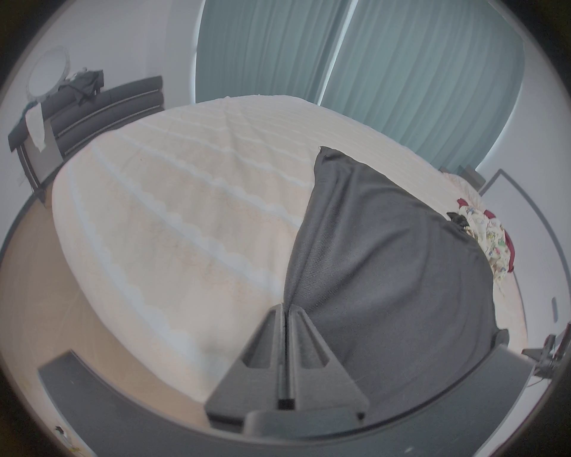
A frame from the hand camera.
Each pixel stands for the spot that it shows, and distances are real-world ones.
How far is the spot at pixel (210, 297) located from the spot at pixel (288, 87)? Tell me briefly. The distance is about 1744 millimetres.
Measure how far the spot at pixel (417, 253) and the spot at pixel (299, 287) are from each other. Tell me briefly. About 183 millimetres, straight-line.
Measure the straight-line distance from the spot at pixel (235, 265) to the spot at pixel (329, 208). Tell me briefly. Estimated: 127 millimetres.
Between the spot at pixel (210, 297) and the spot at pixel (417, 253), what's closest to the camera? Tell me briefly. It looks like the spot at pixel (210, 297) is nearer.
what depth is the spot at pixel (157, 127) at
Tell me briefly. 274 millimetres or so.
